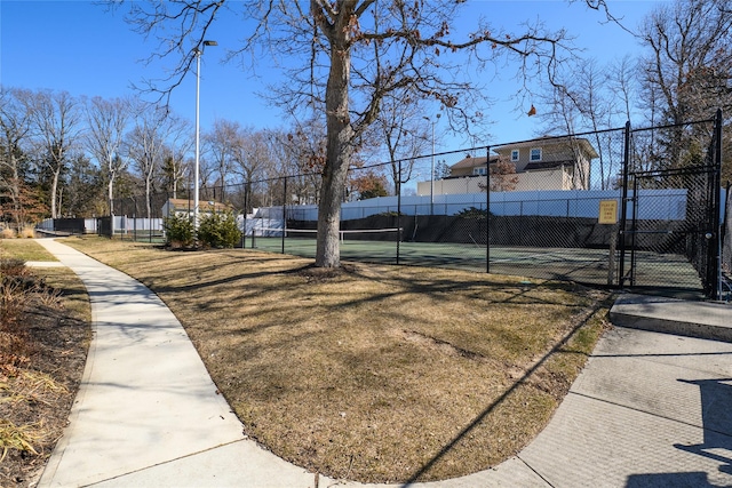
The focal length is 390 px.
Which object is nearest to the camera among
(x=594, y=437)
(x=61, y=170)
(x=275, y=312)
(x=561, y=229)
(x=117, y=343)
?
(x=594, y=437)

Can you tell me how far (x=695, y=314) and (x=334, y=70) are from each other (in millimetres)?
7126

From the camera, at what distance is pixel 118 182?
62062mm

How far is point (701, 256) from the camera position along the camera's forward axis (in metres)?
7.44

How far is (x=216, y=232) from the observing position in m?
14.4

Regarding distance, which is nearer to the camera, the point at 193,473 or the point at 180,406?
the point at 193,473

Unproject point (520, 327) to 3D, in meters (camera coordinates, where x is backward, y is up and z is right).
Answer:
(-5.05, -1.09, 2.02)

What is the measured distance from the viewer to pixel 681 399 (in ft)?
11.1

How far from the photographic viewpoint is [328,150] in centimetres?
782

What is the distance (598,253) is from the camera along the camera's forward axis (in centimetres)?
1581

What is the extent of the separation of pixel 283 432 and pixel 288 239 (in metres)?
25.8

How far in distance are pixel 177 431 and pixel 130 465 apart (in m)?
0.41

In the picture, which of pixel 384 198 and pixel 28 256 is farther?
pixel 384 198

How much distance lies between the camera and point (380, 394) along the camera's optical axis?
11.0 feet

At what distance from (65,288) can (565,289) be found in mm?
9596

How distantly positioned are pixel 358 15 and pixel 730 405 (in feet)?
26.3

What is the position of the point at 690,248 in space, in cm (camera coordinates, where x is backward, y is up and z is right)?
(-1056, -12, 882)

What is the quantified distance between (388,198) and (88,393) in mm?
29641

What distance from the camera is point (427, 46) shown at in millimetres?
7695

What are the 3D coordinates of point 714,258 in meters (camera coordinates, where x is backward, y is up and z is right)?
(-6.07, -0.23, 5.45)

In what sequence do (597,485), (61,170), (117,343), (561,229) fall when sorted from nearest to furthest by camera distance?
(597,485) → (117,343) → (561,229) → (61,170)

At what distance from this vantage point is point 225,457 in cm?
257

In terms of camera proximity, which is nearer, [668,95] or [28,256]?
[28,256]
